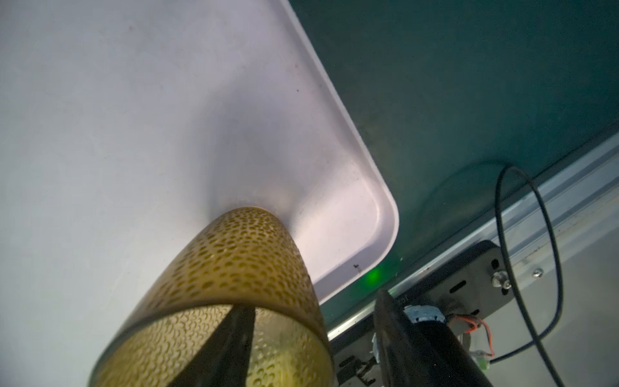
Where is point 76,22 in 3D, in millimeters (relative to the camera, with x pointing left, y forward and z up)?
(106, 99, 69)

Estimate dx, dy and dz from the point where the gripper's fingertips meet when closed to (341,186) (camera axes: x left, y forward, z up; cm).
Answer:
(-2.1, 5.2, 4.9)

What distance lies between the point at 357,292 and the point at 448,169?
0.113 metres

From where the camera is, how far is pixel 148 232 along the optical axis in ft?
0.435

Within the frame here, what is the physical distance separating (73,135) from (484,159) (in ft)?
0.841

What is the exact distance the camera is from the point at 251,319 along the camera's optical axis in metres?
0.087

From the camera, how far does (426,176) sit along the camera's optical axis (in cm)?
15.7

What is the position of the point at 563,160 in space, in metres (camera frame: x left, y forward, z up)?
(-0.204, 0.173, 0.017)

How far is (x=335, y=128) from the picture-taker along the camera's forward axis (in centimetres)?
13.4

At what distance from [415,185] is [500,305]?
0.528 ft

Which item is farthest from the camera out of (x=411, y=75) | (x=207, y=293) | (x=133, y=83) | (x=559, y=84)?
(x=559, y=84)

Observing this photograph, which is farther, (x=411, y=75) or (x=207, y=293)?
(x=411, y=75)

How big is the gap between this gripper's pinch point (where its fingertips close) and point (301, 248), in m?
0.061

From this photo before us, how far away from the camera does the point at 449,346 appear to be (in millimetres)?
167

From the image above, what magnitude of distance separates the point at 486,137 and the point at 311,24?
141 mm

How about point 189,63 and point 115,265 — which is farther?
point 115,265

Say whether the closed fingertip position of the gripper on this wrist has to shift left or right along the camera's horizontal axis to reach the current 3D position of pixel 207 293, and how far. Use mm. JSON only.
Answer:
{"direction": "left", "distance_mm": 31}

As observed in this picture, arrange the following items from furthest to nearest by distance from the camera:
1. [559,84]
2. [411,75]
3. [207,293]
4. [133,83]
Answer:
[559,84] > [411,75] > [133,83] > [207,293]

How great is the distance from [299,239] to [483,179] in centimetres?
14.7

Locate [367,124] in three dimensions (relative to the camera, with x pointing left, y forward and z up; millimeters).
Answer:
(-37, 138, 35)

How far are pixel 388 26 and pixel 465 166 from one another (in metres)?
0.106

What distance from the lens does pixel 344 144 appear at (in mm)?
139

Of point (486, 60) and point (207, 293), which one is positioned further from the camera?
point (486, 60)

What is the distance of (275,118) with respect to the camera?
0.127 m

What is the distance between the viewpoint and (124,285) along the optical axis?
0.140 metres

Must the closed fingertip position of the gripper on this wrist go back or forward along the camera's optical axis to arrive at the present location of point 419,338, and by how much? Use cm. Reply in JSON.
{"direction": "back", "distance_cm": 2.6}

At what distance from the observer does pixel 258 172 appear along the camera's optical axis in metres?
0.134
